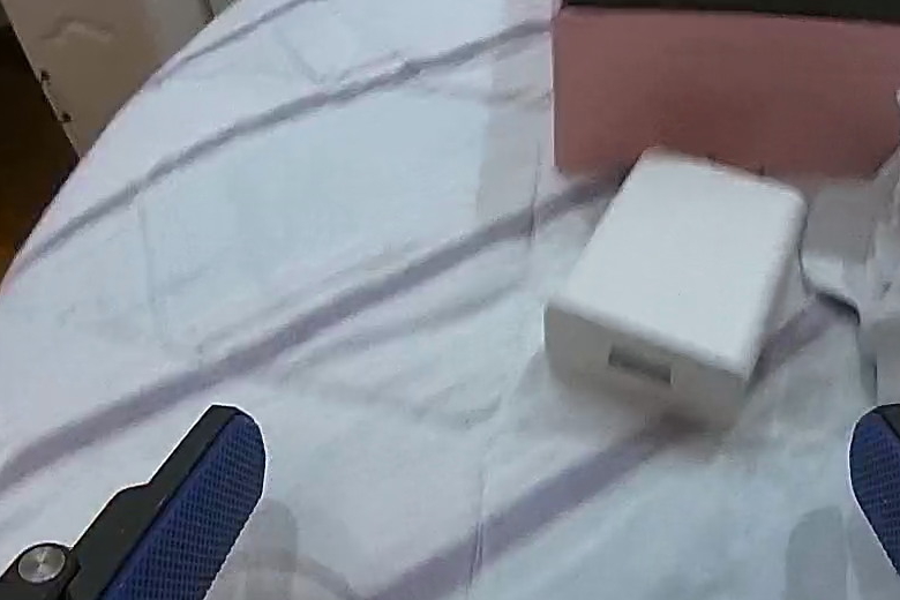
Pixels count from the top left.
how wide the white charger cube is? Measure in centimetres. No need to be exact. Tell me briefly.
Around 4 centimetres across.

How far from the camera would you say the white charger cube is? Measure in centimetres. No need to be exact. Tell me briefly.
13 centimetres.

